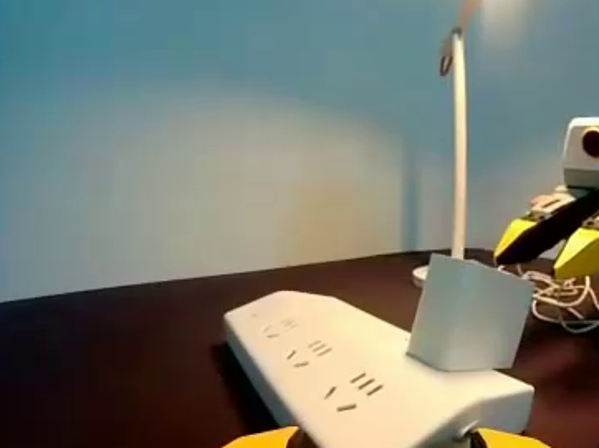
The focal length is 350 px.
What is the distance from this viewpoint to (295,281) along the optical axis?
53.2 cm

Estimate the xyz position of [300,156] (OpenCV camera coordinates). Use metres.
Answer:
(-0.002, -0.127, 0.656)

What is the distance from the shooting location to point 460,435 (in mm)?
104

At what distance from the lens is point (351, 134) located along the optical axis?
69.8 cm

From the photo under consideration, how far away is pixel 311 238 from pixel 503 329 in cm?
53.3

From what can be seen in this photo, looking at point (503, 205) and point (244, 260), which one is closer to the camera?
point (244, 260)

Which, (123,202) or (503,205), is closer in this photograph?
(123,202)

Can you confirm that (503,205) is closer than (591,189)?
No

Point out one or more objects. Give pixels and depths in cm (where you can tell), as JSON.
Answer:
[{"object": "white power strip", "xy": [363, 402], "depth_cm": 12.7}, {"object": "white plug adapter", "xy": [469, 311], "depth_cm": 14.2}, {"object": "dark tabletop", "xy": [65, 377]}, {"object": "coiled white cord", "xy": [578, 303]}, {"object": "desk lamp", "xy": [459, 113], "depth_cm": 46.3}]

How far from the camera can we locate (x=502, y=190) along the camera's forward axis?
784mm

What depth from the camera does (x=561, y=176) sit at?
625 millimetres

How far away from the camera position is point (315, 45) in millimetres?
646

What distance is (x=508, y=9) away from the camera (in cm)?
70.4

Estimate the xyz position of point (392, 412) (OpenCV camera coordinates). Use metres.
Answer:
(0.033, 0.072, 0.116)

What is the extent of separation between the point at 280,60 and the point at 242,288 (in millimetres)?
421

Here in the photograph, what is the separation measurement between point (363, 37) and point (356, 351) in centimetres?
71.5

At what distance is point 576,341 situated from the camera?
0.218m

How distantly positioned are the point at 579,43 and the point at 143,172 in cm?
93.2
